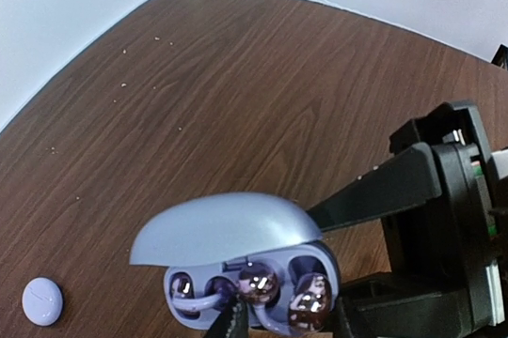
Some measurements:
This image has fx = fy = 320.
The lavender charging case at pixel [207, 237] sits 3.8 cm from the gripper's fingertips.
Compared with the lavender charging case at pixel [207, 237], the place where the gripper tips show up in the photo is lower.
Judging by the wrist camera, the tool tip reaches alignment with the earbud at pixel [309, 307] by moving up.
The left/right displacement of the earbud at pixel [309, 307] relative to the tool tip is 0.5 cm right.
